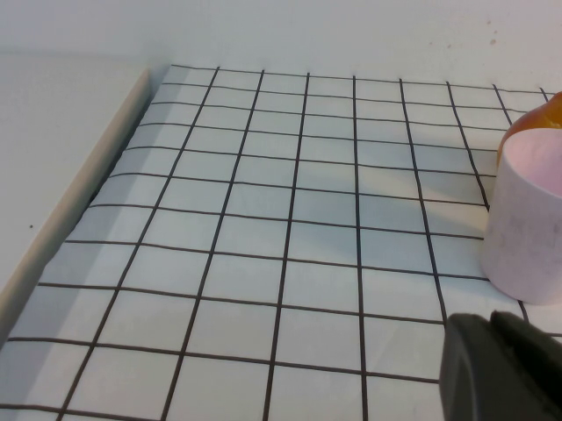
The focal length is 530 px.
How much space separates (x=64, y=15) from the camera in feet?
1.748

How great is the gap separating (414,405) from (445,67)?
38.2cm

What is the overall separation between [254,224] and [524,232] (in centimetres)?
16.9

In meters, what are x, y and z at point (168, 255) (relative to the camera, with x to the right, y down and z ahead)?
(-0.073, 0.025, 0.341)

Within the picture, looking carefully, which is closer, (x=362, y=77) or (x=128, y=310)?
(x=128, y=310)

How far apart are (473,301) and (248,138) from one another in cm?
22.9

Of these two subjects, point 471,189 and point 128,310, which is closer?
point 128,310

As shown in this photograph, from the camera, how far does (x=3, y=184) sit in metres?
0.378

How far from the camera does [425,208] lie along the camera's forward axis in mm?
393

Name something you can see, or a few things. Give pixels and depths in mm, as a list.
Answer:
- cup [525,218]: 295 mm

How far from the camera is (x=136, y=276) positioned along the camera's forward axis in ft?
1.070

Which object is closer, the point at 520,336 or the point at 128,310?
the point at 520,336

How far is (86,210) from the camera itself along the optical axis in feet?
1.213

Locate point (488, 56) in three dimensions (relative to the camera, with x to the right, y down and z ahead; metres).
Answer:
(0.204, -0.159, 0.534)

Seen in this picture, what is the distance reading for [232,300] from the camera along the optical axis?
1.035ft

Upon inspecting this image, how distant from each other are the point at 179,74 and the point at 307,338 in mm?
347

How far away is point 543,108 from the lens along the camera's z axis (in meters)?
0.376

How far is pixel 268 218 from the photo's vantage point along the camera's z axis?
1.229ft
